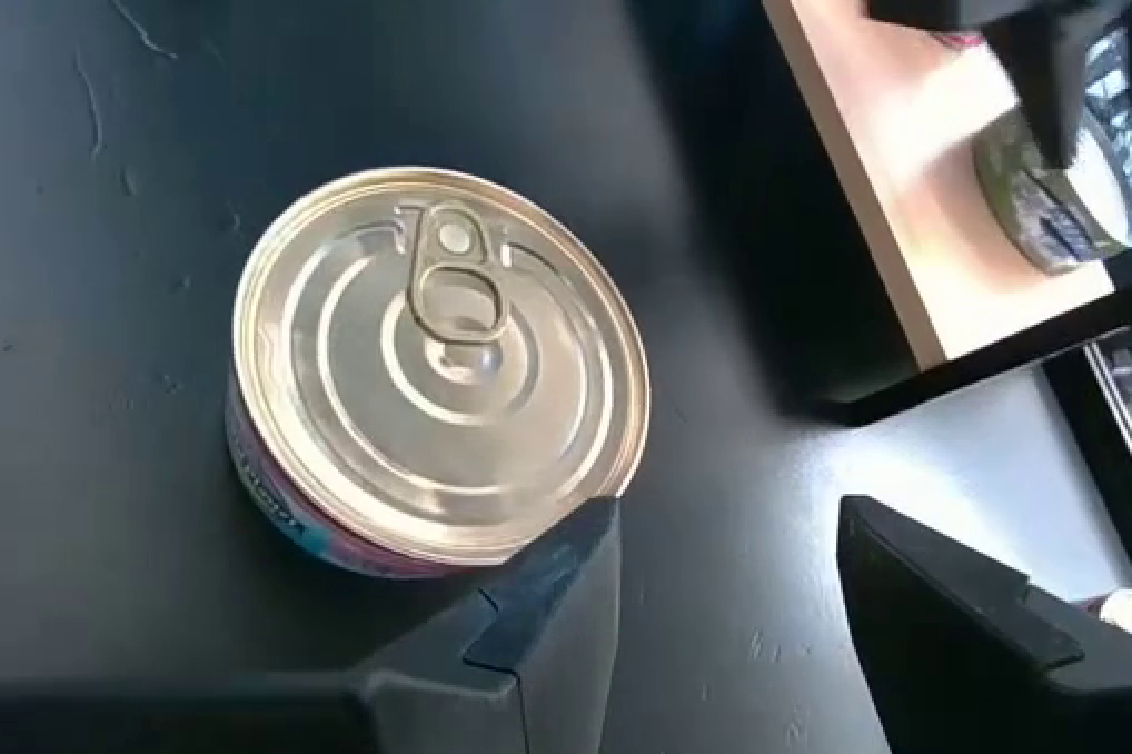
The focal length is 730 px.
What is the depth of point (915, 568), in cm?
8.0
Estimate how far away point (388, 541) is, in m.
0.12
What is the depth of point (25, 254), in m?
0.14
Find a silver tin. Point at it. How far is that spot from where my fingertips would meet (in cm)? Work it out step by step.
Where the fingertips would meet: pixel (746, 529), depth ≈ 10.9 cm
Silver tin: pixel (439, 397), depth ≈ 13.7 cm
Forward = object depth - fingertip depth = 13.7 - 10.9 = 2.8 cm
Right of the fingertips ≈ -5.5 cm
Down from the fingertips ≈ -2.0 cm
Distance = sqrt(forward^2 + right^2 + down^2) = sqrt(2.8^2 + (-5.5)^2 + (-2.0)^2) = 6.5 cm
